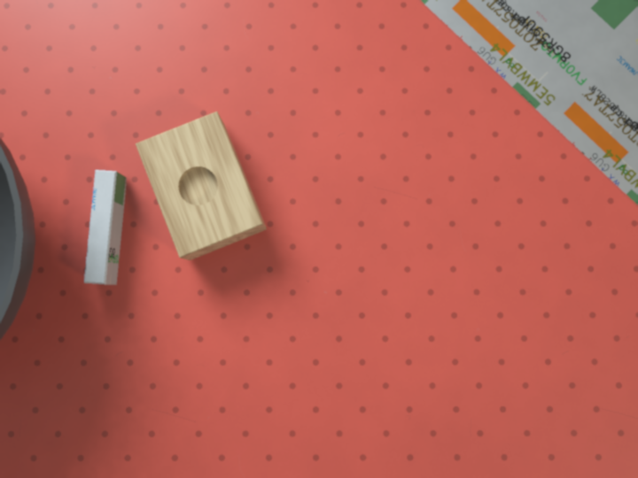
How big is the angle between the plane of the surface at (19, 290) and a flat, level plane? About 81 degrees.
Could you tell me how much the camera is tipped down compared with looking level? About 85 degrees.
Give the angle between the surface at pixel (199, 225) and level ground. About 0 degrees.
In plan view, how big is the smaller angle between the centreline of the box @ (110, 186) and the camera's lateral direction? About 86 degrees.
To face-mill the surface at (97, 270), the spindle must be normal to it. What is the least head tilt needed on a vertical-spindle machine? About 0 degrees.
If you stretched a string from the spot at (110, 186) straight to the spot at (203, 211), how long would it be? About 5 centimeters.
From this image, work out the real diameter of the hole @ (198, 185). About 2 centimeters.
